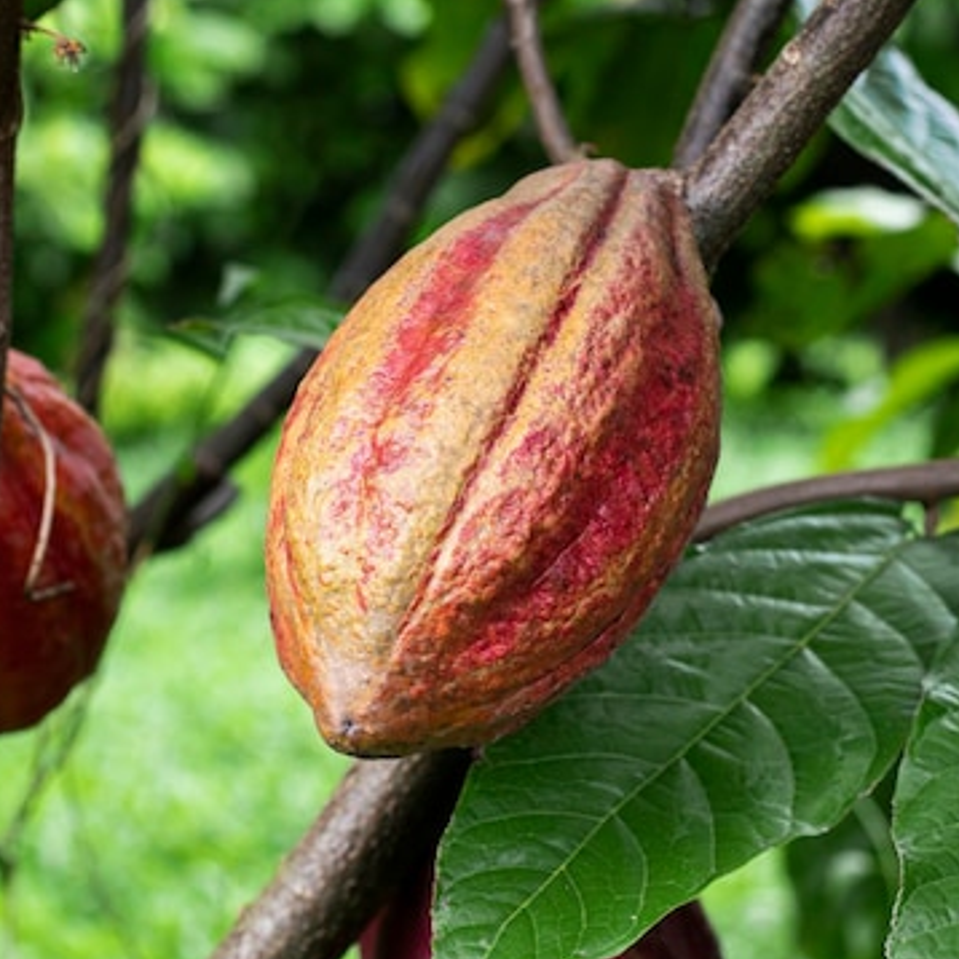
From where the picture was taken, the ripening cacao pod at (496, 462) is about 27.4 inches away.
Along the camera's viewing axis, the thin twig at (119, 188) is 59.5 inches out.
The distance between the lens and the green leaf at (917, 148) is 36.3 inches.
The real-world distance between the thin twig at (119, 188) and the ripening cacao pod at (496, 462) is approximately 33.2 inches.
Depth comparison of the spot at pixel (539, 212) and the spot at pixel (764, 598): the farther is the spot at pixel (764, 598).
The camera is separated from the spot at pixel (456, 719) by 27.9 inches.
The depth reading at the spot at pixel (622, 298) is 28.2 inches.
